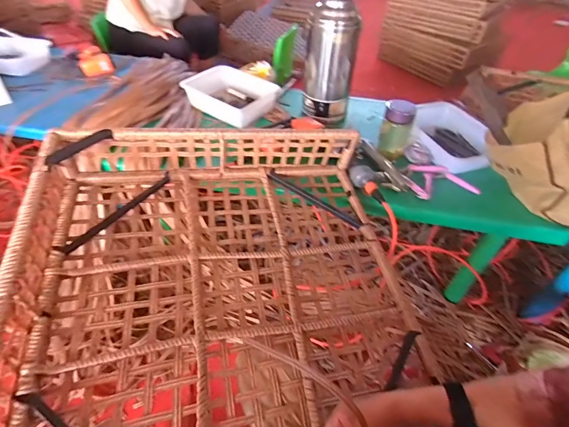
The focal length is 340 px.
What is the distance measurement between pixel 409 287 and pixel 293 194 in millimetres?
660

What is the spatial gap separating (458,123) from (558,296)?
0.769 meters

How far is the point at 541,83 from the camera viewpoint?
1422 mm

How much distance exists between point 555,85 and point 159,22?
195.6 cm

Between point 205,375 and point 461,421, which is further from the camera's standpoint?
point 205,375

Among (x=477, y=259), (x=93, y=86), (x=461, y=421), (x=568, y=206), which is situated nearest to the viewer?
(x=461, y=421)

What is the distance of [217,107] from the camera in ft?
3.382

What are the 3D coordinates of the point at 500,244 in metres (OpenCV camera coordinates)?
(0.873, 0.126, 1.357)

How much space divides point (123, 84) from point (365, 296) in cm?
112.7

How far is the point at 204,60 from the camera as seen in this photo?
2.317 meters

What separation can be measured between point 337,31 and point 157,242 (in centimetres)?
76.0

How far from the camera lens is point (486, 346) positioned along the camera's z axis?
1.079 meters

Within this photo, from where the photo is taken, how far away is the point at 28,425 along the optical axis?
436mm

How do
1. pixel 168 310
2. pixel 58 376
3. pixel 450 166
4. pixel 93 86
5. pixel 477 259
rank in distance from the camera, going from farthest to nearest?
1. pixel 477 259
2. pixel 93 86
3. pixel 450 166
4. pixel 168 310
5. pixel 58 376

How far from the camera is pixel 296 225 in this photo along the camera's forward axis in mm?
751

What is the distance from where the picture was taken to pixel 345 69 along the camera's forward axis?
1075 mm

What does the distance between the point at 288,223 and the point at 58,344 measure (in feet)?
1.522

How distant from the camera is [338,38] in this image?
3.187 ft

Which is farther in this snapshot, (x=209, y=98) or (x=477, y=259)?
(x=477, y=259)

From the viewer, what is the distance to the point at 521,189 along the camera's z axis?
2.768 feet

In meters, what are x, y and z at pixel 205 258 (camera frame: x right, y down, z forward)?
(-0.150, 0.085, 0.635)

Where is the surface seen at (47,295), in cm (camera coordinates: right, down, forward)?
(-38.3, 13.2, 54.2)
